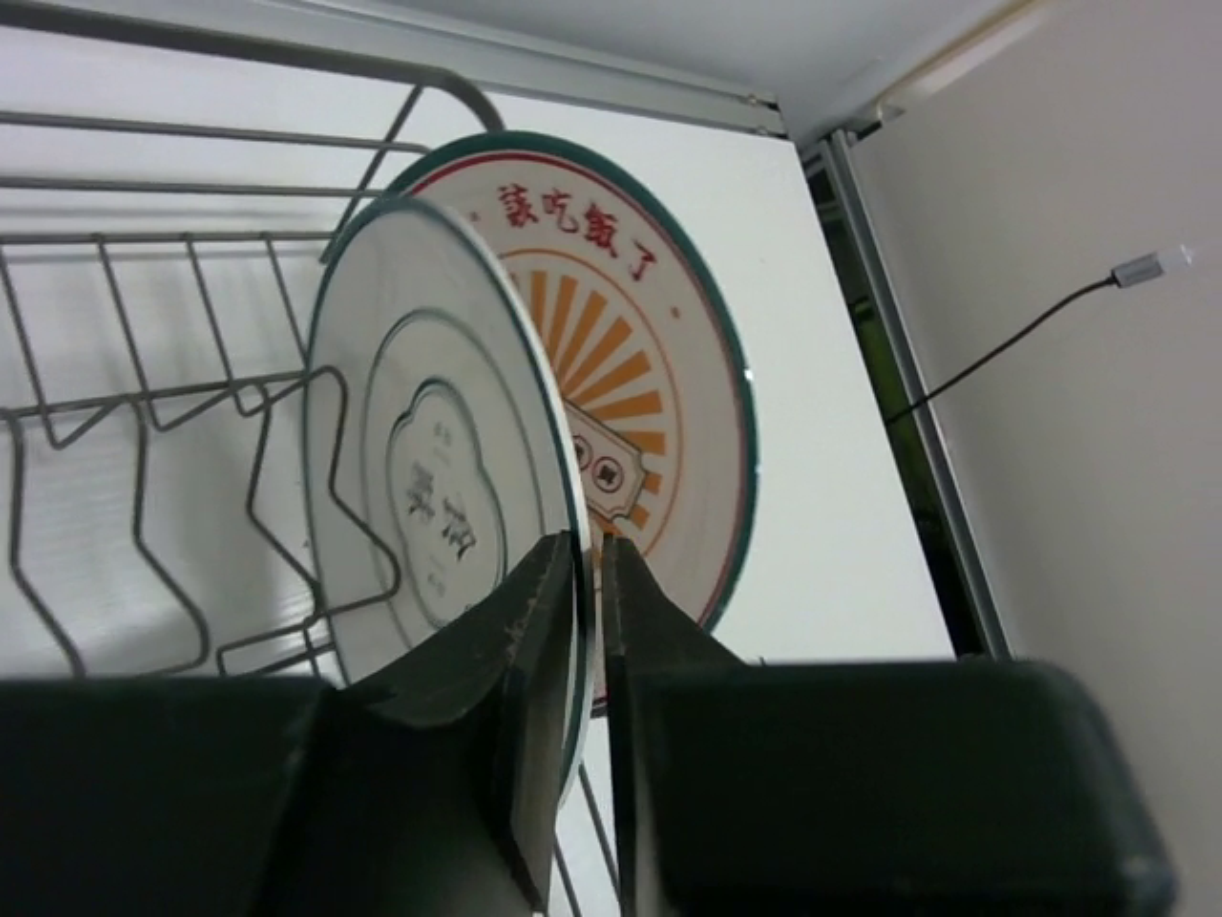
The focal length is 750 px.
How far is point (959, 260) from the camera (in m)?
0.769
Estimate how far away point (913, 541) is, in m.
0.613
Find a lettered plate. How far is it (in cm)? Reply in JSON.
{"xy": [631, 316], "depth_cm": 22.6}
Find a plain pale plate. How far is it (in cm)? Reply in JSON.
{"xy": [455, 469], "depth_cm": 19.6}
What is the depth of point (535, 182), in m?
0.233
